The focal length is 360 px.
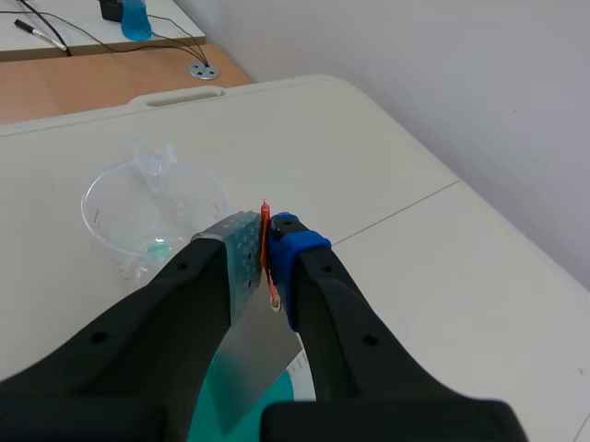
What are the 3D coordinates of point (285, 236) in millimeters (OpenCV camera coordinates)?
(-5, 5, 109)

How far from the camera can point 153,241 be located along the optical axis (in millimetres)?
321

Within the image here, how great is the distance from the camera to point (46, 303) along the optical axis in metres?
0.27

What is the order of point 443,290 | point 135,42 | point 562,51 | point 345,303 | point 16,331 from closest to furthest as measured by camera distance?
point 345,303 → point 16,331 → point 443,290 → point 562,51 → point 135,42

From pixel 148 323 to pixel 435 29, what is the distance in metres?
0.60

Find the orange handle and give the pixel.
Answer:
(266, 216)

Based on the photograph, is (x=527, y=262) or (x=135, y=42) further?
(x=135, y=42)

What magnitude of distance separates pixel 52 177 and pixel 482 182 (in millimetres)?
564

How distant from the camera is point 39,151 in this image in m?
0.35

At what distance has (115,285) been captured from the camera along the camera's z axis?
0.29 meters

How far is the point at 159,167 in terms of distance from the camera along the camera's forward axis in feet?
0.94

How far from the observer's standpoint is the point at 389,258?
38.1 cm

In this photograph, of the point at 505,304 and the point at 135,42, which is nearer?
the point at 505,304

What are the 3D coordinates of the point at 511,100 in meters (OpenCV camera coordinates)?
(0.287, -0.162, 0.486)

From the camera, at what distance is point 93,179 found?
34.6 cm

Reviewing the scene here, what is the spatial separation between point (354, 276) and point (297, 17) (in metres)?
0.60

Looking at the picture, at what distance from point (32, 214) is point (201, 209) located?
0.14 m

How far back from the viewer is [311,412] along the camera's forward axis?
0.137 ft
